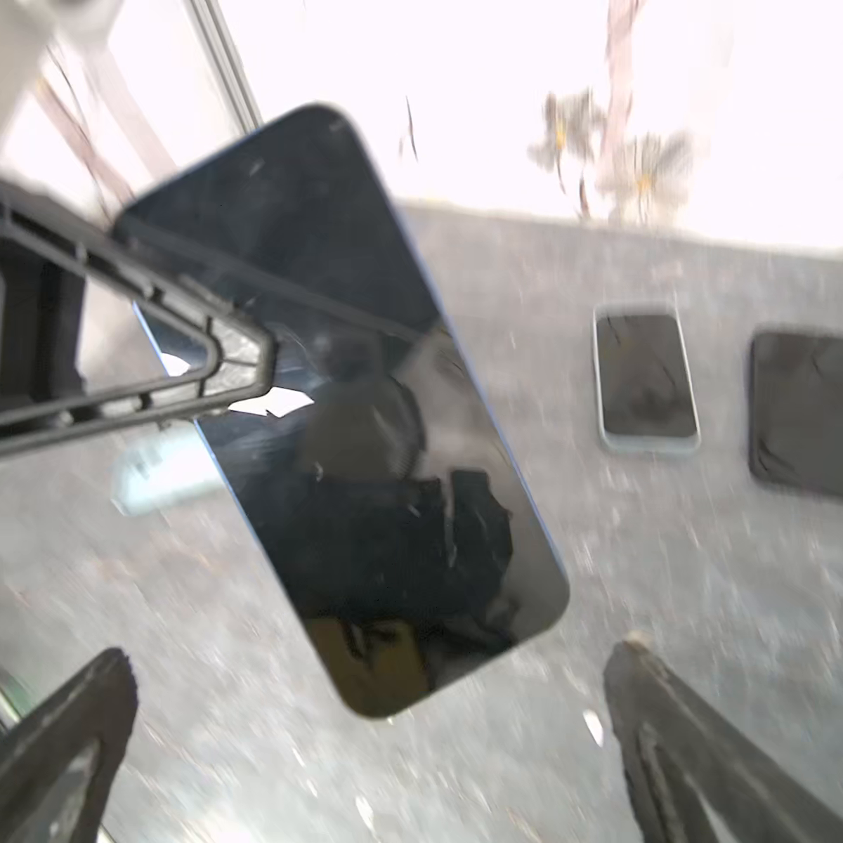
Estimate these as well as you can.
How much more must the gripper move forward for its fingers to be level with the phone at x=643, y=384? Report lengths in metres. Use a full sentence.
In the pointing direction, the distance still to close between the jaws and the phone at x=643, y=384 is 0.327m.
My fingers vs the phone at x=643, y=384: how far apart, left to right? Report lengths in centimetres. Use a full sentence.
Compared with the fingertips, the phone at x=643, y=384 sits off to the side by 25.1cm to the right.
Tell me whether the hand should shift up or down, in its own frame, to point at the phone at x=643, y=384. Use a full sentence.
In the gripper frame, the vertical direction toward the phone at x=643, y=384 is down.
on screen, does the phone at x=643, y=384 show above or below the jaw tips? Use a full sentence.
In the image, the phone at x=643, y=384 is above the jaw tips.
